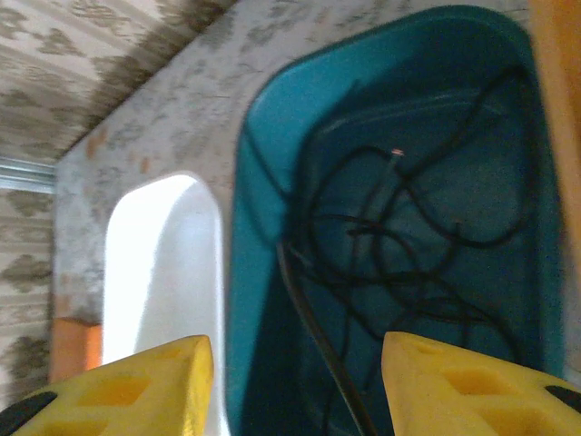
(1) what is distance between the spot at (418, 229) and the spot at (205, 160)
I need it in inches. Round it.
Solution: 9in.
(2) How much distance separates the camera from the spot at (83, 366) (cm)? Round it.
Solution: 44cm.
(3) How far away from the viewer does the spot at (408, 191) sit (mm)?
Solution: 213mm.
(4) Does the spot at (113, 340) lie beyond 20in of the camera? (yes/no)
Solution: No.
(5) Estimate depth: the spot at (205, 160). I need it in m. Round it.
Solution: 0.35m.
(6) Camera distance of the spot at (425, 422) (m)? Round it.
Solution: 0.07m.
